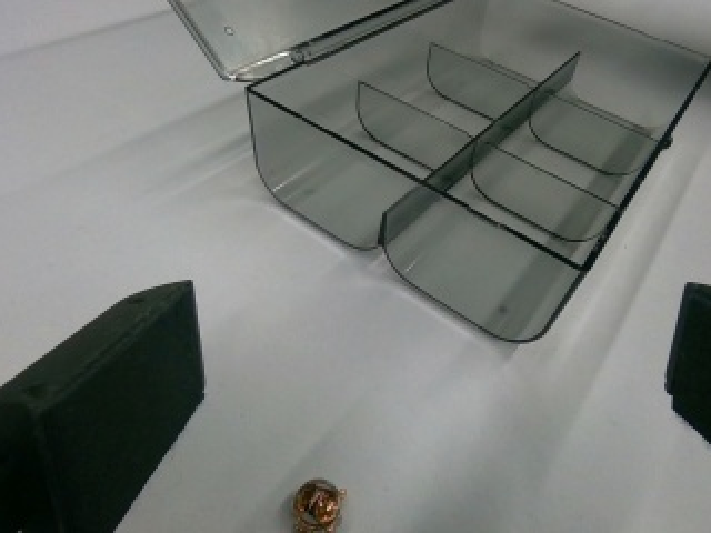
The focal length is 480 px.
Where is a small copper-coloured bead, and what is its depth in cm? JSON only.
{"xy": [318, 503], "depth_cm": 11.8}
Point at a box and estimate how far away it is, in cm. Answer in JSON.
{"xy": [476, 176], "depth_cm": 19.7}
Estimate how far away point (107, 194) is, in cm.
18.5
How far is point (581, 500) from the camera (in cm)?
13.2
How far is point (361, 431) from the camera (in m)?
0.137
